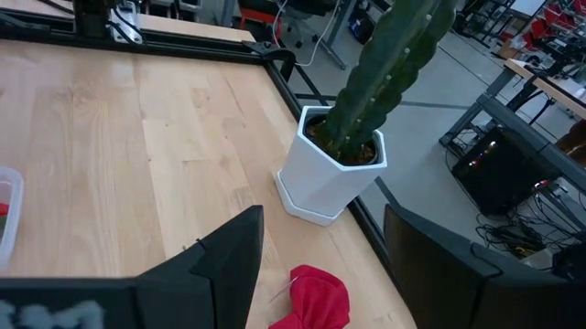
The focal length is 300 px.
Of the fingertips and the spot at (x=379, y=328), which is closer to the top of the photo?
the fingertips
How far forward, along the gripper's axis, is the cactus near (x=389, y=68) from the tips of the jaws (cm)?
24.1 centimeters
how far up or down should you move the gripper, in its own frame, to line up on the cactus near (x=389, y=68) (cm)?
4.3 centimeters up
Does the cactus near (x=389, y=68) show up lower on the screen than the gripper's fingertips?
no
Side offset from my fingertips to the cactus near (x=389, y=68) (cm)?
9.2 centimeters right
